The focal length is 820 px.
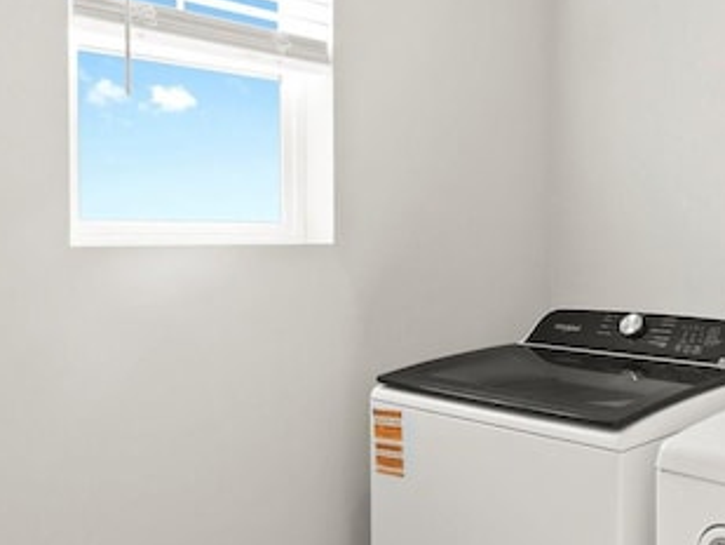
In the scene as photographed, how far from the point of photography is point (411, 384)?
5.74ft

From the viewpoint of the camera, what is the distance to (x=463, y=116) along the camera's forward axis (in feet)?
7.09

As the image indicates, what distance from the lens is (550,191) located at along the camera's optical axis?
2.38 m

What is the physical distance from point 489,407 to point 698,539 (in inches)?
19.4

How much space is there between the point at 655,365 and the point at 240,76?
115 centimetres

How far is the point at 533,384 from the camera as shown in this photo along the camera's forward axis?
167 cm

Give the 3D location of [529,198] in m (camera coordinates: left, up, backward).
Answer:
(-0.49, 0.22, -2.33)

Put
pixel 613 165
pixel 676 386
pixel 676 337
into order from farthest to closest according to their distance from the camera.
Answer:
pixel 613 165 → pixel 676 337 → pixel 676 386

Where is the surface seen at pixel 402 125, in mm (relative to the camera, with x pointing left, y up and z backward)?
(-105, 366, -2040)

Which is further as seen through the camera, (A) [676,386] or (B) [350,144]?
(B) [350,144]

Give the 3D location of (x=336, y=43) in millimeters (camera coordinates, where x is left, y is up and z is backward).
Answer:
(53, 532, -1922)

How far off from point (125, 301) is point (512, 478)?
2.65 ft

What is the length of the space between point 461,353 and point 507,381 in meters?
0.38

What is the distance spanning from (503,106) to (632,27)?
1.37 feet

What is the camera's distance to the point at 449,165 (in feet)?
7.01

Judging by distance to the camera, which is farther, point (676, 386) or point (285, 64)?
point (285, 64)

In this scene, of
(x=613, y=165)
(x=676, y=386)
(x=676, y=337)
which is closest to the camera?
(x=676, y=386)

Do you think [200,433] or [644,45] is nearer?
[200,433]

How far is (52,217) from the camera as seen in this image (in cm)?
159

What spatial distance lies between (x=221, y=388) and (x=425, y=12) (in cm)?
104

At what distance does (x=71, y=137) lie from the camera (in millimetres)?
1609

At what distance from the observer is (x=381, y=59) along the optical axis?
6.55 feet

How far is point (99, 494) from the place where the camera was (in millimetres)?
1662
